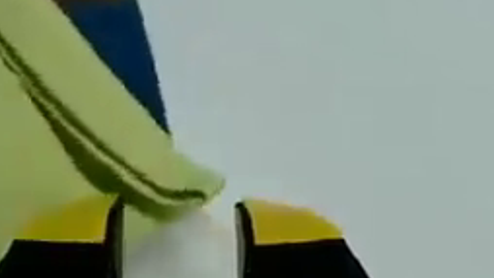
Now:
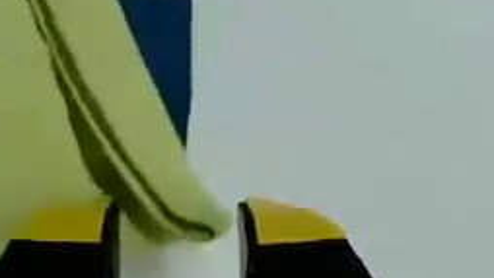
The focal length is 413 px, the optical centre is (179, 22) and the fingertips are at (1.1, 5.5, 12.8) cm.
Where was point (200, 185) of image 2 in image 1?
[187, 161]
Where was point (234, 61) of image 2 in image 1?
[193, 42]
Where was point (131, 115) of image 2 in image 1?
[107, 115]
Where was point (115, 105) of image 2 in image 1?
[90, 110]
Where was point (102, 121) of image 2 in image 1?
[82, 127]
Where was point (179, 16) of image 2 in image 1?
[129, 16]
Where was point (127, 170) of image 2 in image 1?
[116, 164]
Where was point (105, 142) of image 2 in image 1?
[90, 145]
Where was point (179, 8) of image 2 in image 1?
[127, 9]
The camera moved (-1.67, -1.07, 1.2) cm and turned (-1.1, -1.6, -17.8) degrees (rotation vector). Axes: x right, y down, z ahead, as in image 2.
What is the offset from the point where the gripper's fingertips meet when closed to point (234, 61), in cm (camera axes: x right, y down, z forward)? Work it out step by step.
Same point in image 1: (193, 42)
Lens distortion: small
Without the rotation = (193, 42) rotated by (1.1, 1.6, 17.8) degrees = (199, 39)
Parallax in x = 199 - 234 = -35 px
Pixels from centre = 199 - 179 = 20 px
Depth = (focal length · move right - pixels from centre · move ahead) / parallax = (413 · (-1.67) - 20 · 1.2) / (-35) = (-689.71 - 24) / (-35) = -713.71 / (-35) = 20.4 cm
Right of the camera = (x - centre x) · depth / focal length = (234 - 179) · 20.4 / 413 = 2.7 cm
Down from the camera = (y - centre y) · depth / focal length = (61 - 22) · 20.4 / 413 = 1.9 cm
Offset = (right, down, depth) - fingertips = (2.7, 1.9, 20.4) - (1.1, 5.5, 12.8) = (1.6, -3.6, 7.6) cm
Is that point where the fingertips would close? no
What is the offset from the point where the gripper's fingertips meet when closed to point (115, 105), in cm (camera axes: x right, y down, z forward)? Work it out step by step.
Same point in image 1: (90, 110)
Lens distortion: too large to triangulate
Depth by eye ≈ 15.1 cm
Right of the camera = (x - centre x) · depth / focal length = (115 - 179) · 15.1 / 413 = -2.3 cm
Down from the camera = (y - centre y) · depth / focal length = (105 - 22) · 15.1 / 413 = 3.0 cm
Offset = (right, down, depth) - fingertips = (-2.3, 3.0, 15.1) - (1.1, 5.5, 12.8) = (-3.4, -2.5, 2.3) cm
Is that point where the fingertips would close? no
